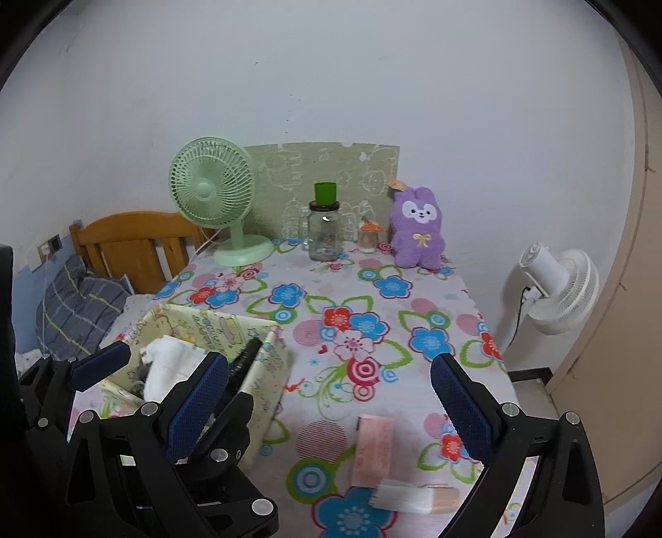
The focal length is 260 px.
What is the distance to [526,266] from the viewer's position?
55.7cm

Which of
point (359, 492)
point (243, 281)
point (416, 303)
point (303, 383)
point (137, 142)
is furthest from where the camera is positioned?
point (137, 142)

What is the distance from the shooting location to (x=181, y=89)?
51.2cm

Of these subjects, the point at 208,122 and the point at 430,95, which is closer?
the point at 430,95

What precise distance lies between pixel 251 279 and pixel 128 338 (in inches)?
12.96

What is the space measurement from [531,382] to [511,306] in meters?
0.679

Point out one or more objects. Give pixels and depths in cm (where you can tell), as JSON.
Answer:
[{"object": "pink pack", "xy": [372, 448], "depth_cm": 23.4}, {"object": "white-and-tan pack", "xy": [413, 497]}]

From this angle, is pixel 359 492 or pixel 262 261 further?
pixel 262 261

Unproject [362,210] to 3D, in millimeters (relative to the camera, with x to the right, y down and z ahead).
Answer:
(94, -205, 690)

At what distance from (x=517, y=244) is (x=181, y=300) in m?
0.970

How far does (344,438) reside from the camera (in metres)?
0.255

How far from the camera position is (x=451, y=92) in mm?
473

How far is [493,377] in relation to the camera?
310 mm

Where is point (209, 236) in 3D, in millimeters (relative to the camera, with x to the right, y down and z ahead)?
(-379, -151, 741)

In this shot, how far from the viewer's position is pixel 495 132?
50.5cm

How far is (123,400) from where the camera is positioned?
0.184 meters

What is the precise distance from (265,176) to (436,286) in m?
0.537

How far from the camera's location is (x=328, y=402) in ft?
0.986
